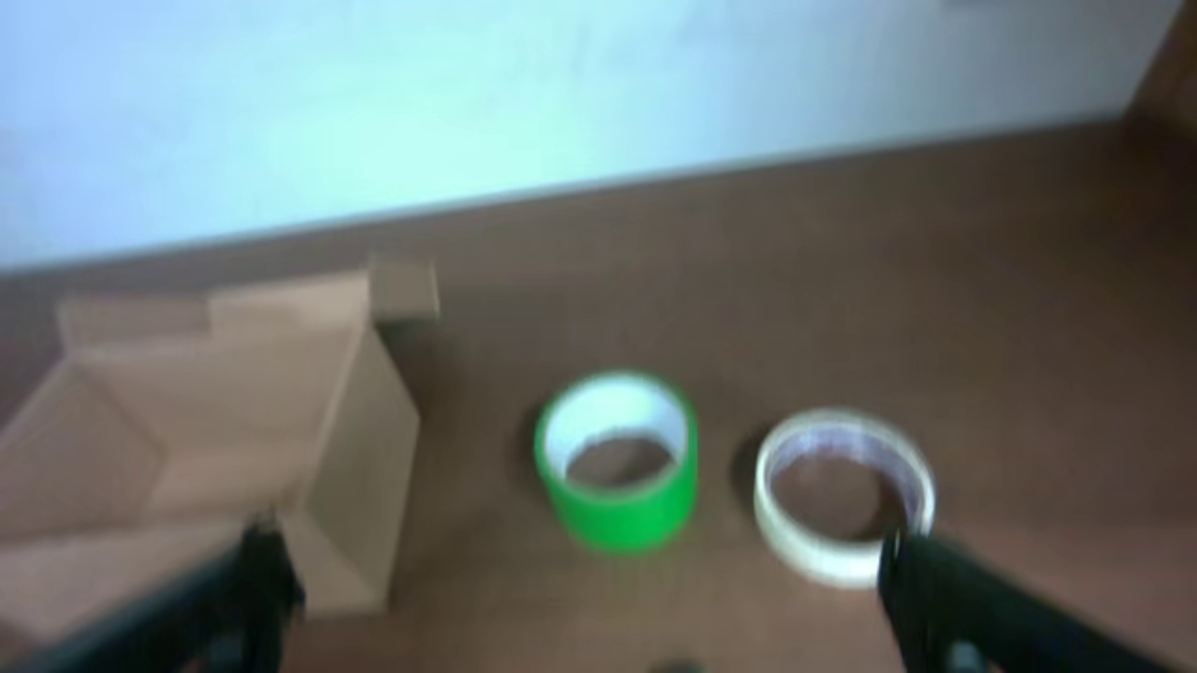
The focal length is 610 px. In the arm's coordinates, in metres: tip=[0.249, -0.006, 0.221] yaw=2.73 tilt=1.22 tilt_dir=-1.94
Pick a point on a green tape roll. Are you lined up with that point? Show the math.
Green tape roll: at (621, 404)
Going straight down, the gripper lands: below the picture
Gap right in the picture ≈ -0.009 m
Gap up in the picture ≈ 0.197 m
Picture right, in the arm's axes = (cos(yaw), sin(yaw)) = (cos(2.73), sin(2.73)) = (-0.916, 0.400)
Picture up, in the arm's axes = (-sin(yaw), cos(yaw)) = (-0.400, -0.916)
Move = gap right × picture right + gap up × picture up = -0.009 × (-0.916, 0.400) + 0.197 × (-0.400, -0.916) = (-0.071, -0.184) m
Target = tip + move = (0.249, -0.006) + (-0.071, -0.184) = (0.178, -0.190) m
Distance to move = √((-0.071)² + (-0.184)²) = 0.197 m
Lined up (within 0.02 m)? 0.197 ≥ 0.02, so no
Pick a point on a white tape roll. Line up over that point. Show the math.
White tape roll: at (829, 432)
Going straight down, the gripper lands: below the picture
Gap right in the picture ≈ 0.114 m
Gap up in the picture ≈ 0.175 m
Picture right, in the arm's axes = (cos(yaw), sin(yaw)) = (cos(2.73), sin(2.73)) = (-0.916, 0.400)
Picture up, in the arm's axes = (-sin(yaw), cos(yaw)) = (-0.400, -0.916)
Move = gap right × picture right + gap up × picture up = 0.114 × (-0.916, 0.400) + 0.175 × (-0.400, -0.916) = (-0.174, -0.115) m
Target = tip + move = (0.249, -0.006) + (-0.174, -0.115) = (0.075, -0.121) m
Distance to move = √((-0.174)² + (-0.115)²) = 0.209 m
Already lined up (within 0.02 m)? 0.209 ≥ 0.02, so no
